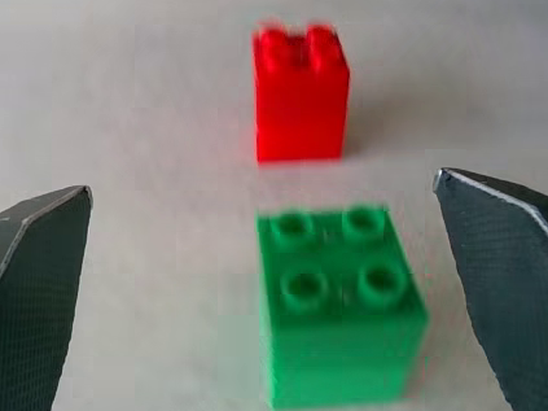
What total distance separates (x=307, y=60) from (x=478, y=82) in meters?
0.09

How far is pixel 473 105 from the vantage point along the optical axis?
0.685ft

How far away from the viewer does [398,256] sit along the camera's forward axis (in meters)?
0.12

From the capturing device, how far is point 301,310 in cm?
10.7

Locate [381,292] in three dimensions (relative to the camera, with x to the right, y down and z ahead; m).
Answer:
(0.021, 0.017, 0.108)

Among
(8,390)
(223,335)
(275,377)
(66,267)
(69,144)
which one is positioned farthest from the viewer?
(69,144)

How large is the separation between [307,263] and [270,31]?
0.308ft

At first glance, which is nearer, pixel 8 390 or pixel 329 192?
pixel 8 390

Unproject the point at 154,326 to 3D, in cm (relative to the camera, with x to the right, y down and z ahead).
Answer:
(-3.2, 3.3, 13.9)

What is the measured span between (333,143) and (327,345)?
90 mm

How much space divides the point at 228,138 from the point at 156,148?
0.092 ft

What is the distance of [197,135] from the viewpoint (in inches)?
7.73

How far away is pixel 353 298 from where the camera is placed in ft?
0.36

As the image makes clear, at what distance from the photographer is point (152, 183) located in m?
0.18

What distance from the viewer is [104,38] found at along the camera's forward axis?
0.825 feet

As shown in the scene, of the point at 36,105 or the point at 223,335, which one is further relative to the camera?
the point at 36,105

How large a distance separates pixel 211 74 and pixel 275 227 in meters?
0.13

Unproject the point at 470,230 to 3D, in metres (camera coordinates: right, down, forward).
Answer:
(0.035, 0.004, 0.097)

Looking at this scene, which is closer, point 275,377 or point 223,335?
point 275,377

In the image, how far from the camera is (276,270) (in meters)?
0.11

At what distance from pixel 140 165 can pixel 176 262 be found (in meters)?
0.05

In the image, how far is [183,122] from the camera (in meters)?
0.20

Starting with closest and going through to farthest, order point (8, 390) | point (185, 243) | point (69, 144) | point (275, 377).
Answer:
point (8, 390) → point (275, 377) → point (185, 243) → point (69, 144)
